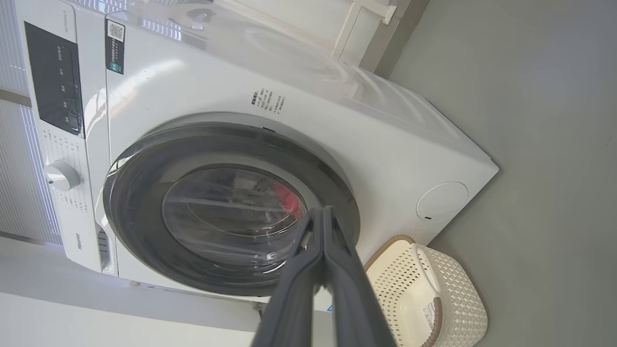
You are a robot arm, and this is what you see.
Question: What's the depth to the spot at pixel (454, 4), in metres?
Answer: 0.793

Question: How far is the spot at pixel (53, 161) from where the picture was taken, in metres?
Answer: 0.426

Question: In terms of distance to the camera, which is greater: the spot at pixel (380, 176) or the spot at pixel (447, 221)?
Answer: spot at pixel (447, 221)

